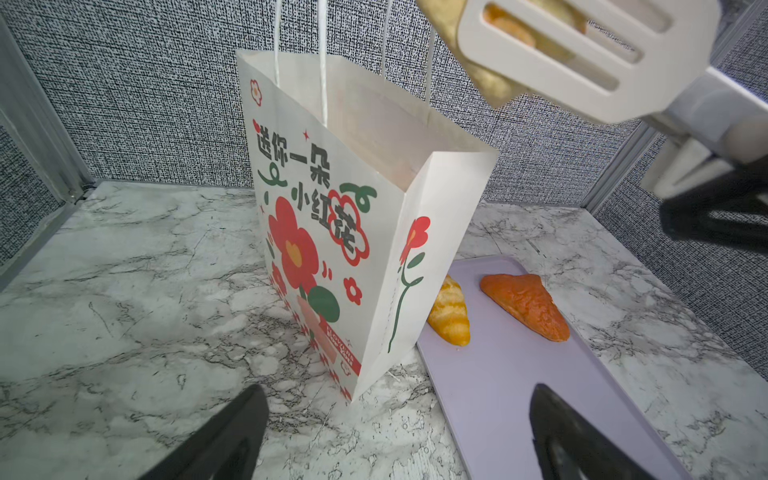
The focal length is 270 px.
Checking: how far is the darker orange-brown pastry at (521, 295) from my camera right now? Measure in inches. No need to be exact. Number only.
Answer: 17
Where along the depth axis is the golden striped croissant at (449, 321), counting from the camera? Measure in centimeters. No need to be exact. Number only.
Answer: 37
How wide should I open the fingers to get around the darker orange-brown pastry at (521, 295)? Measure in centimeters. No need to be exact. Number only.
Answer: 7
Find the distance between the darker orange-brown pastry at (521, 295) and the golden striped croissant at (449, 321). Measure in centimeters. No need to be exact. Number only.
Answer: 13
